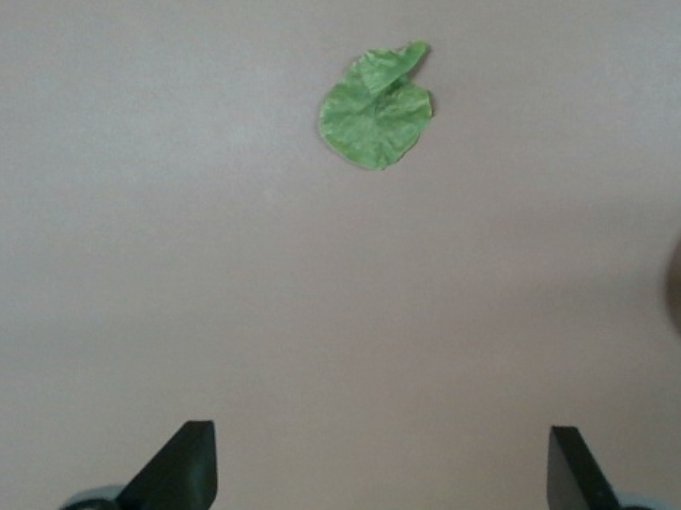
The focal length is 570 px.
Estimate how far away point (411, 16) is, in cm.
58.1
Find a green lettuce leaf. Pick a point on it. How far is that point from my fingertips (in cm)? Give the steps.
Where the fingertips would meet: at (383, 454), depth ≈ 16.4 cm
Green lettuce leaf: at (376, 114), depth ≈ 59.2 cm
Forward = object depth − fingertip depth = 59.2 − 16.4 = 42.8 cm
Right of the fingertips ≈ -3.3 cm
Down from the fingertips ≈ -19.5 cm
Straight-line distance = √(forward² + right² + down²) = √(42.8² + (-3.3)² + (-19.5)²) = 47.1 cm
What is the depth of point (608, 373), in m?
0.638
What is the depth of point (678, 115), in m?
0.596
